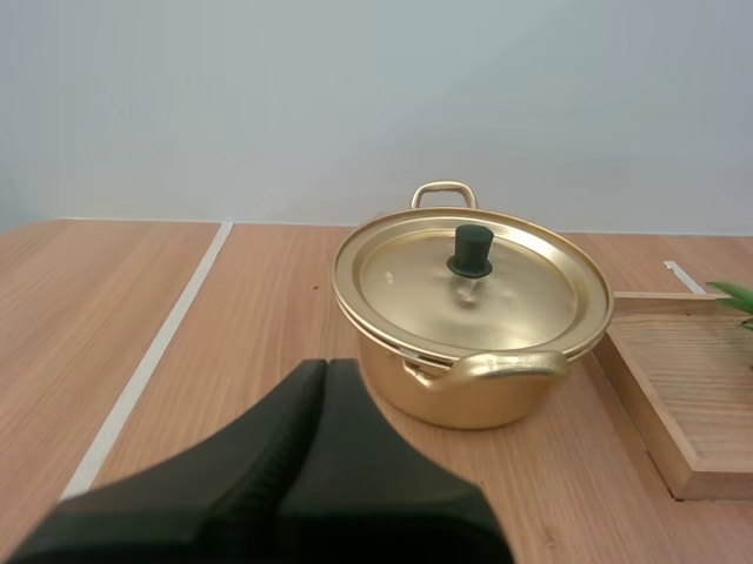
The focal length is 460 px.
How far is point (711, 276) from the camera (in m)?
0.433
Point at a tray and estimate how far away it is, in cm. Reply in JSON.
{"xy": [673, 355], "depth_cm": 32.5}
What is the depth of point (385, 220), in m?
0.339
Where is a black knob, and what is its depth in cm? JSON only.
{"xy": [468, 263], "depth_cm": 27.6}
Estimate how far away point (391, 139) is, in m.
0.442
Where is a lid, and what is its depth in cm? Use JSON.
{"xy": [451, 284], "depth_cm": 27.1}
